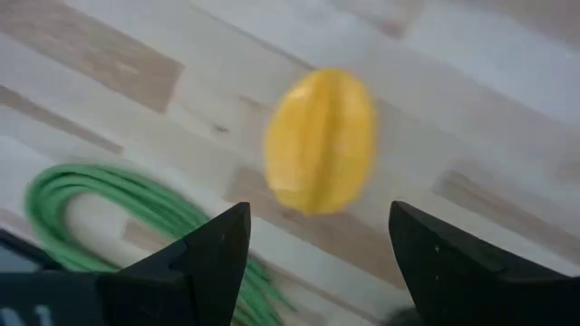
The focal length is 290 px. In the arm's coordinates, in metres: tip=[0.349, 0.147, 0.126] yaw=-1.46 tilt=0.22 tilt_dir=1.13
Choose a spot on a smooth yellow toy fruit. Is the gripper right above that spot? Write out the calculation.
Smooth yellow toy fruit: at (319, 143)
Going straight down, the gripper lands at: (334, 163)
Error right in the image: about -0.009 m
Error up in the image: about 0.014 m
Image right, in the arm's axes = (cos(yaw), sin(yaw)) = (cos(-1.46), sin(-1.46)) = (0.111, -0.994)
Image up, in the arm's axes = (-sin(yaw), cos(yaw)) = (0.994, 0.111)
Move = error right * image right + error up * image up = -0.009 * (0.111, -0.994) + 0.014 * (0.994, 0.111) = (0.013, 0.010) m
Goal = tip + move = (0.349, 0.147) + (0.013, 0.010) = (0.362, 0.157) m
Distance to move = sqrt(0.013^2 + 0.010^2) = 0.016 m
Lined up (within 0.02 m)? 0.016 < 0.02, so yes
